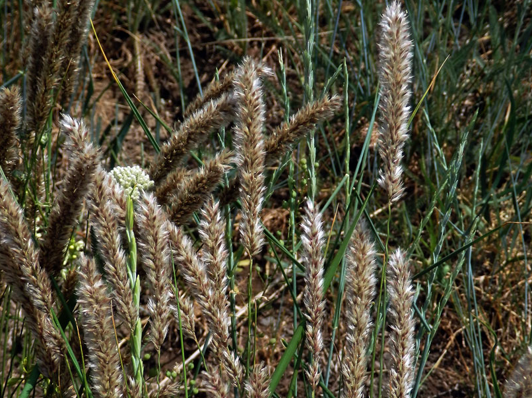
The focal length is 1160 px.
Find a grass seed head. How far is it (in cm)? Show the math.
Pixel: (393, 97)
Endpoints: (392, 201), (395, 0)
Span in the image = √((395 - 392)² + (201 - 0)²) = 201 px
Physical span ≈ 10.3 cm
Distance from the camera = focal length · physical span / span in the image = 1160 · 10.3 / 201 = 59.4 cm
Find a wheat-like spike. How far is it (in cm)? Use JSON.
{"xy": [9, 244], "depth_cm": 54.2}
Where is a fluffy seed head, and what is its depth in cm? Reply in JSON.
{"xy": [358, 316], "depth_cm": 57.3}
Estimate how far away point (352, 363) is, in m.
0.571
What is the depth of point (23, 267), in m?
0.543
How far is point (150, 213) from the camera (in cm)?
54.1
